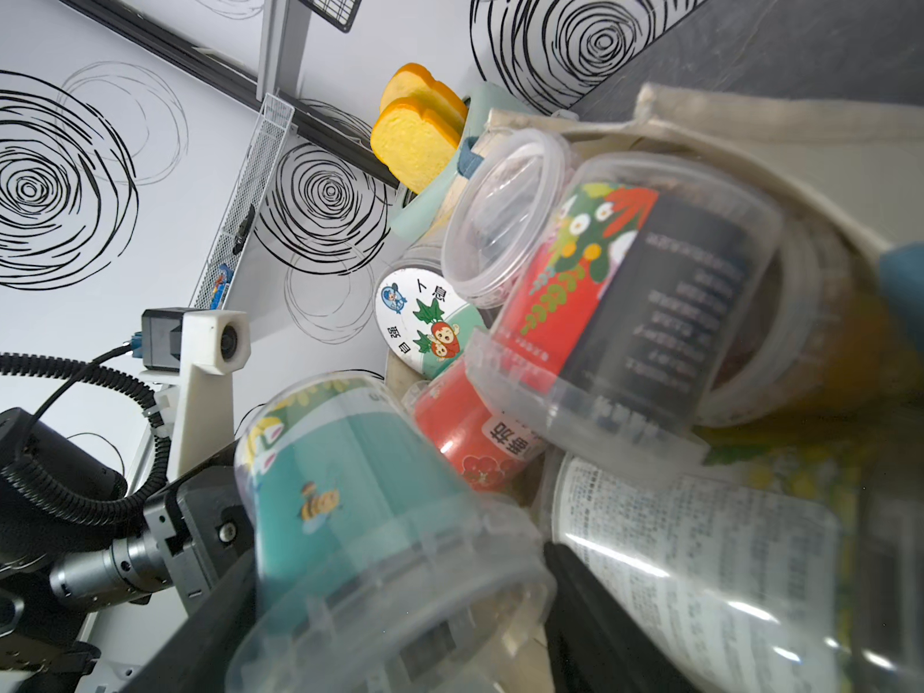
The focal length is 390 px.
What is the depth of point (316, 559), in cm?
7.2
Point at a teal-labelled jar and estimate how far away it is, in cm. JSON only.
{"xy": [342, 465], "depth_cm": 8.5}
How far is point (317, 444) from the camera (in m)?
0.091
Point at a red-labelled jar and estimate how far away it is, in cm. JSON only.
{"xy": [488, 446], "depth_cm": 16.3}
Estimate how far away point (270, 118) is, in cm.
68.3
